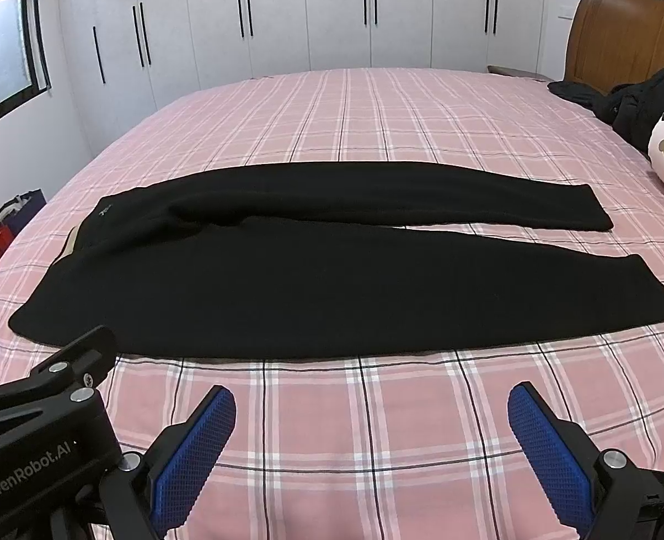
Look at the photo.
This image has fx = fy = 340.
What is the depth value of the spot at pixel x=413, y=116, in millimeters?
770 mm

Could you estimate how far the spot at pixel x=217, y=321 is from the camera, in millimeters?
320 mm

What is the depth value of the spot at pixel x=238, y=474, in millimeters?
214 mm

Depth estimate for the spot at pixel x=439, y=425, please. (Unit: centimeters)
23.1 cm

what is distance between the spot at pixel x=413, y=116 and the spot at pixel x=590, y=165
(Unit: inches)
17.6 in

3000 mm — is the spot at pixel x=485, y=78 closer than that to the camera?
yes

